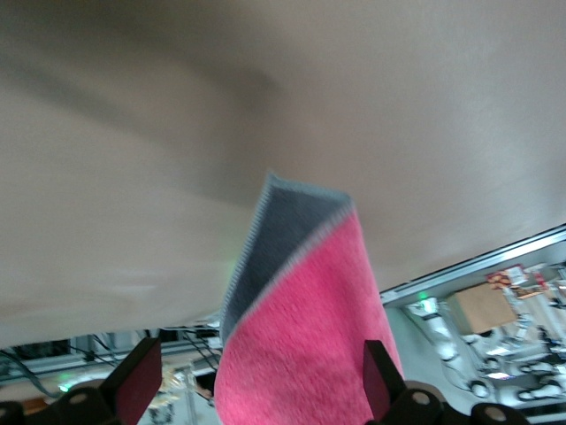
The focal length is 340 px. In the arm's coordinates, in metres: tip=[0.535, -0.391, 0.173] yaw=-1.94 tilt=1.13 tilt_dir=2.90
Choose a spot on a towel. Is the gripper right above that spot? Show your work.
Towel: at (305, 354)
Going straight down, the gripper lands at: (199, 75)
Error right in the image: about 0.019 m
Error up in the image: about -0.018 m
Image right, in the arm's axes = (cos(yaw), sin(yaw)) = (cos(-1.94), sin(-1.94)) = (-0.361, -0.933)
Image up, in the arm's axes = (-sin(yaw), cos(yaw)) = (0.933, -0.361)
Move = error right * image right + error up * image up = 0.019 * (-0.361, -0.933) + (-0.018) * (0.933, -0.361) = (-0.024, -0.011) m
Target = tip + move = (0.535, -0.391) + (-0.024, -0.011) = (0.511, -0.402) m
Distance to move = sqrt((-0.024)^2 + (-0.011)^2) = 0.026 m
Lined up (within 0.02 m)? 0.026 >= 0.02, so no
